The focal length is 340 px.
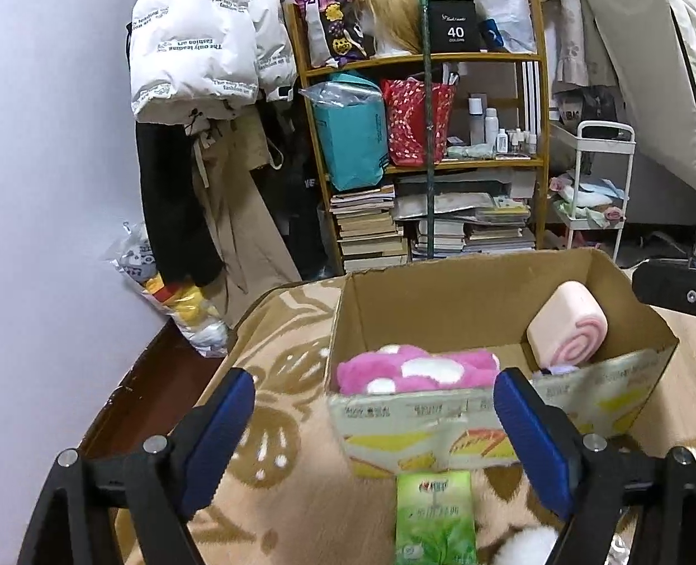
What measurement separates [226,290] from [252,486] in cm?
82.0

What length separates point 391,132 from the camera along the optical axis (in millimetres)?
894

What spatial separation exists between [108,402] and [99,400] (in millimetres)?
30

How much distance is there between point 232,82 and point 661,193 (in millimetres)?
1618

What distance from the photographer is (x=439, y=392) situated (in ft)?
0.567

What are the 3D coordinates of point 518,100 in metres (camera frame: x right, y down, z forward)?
(0.571, -0.623, 0.953)

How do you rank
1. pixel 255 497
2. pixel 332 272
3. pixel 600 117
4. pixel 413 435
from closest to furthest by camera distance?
1. pixel 413 435
2. pixel 255 497
3. pixel 600 117
4. pixel 332 272

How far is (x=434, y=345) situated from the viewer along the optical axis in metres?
0.337

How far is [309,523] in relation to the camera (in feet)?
0.735

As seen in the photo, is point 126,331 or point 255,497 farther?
point 126,331

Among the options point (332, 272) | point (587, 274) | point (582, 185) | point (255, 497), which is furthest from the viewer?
point (332, 272)

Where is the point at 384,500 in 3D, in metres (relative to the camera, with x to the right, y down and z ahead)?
(0.025, 0.168, 0.226)

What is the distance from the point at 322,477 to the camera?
258 mm

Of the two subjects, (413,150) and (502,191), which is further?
(502,191)

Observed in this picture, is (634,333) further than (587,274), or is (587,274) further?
(587,274)

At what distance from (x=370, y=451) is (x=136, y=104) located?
67.1 cm

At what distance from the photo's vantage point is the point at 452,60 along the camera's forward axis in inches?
29.95

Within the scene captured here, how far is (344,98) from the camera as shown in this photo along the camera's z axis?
2.635 feet

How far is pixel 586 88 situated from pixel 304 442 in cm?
105.3

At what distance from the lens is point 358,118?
0.823 metres

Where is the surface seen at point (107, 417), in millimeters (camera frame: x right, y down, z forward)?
(-740, 407, 799)

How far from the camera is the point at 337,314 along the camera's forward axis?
24.9 centimetres

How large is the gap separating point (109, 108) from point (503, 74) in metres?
1.290
